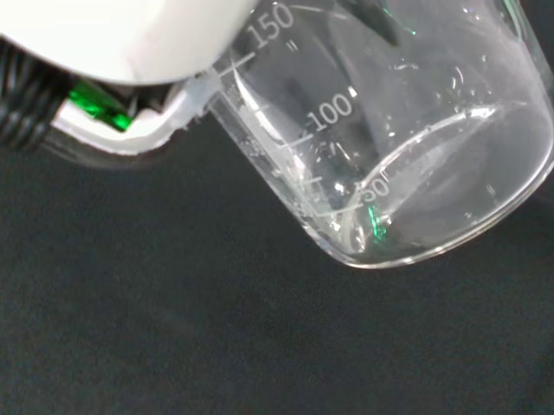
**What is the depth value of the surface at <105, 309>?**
roughly 22.2 cm

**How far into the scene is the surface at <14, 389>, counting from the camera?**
roughly 21.1 cm

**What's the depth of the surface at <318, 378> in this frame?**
roughly 22.7 cm

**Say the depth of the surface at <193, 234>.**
roughly 23.4 cm

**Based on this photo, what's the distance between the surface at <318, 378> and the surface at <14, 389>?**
roughly 12.3 cm

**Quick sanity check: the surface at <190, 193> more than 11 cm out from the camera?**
yes

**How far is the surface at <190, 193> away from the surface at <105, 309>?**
roughly 6.1 cm

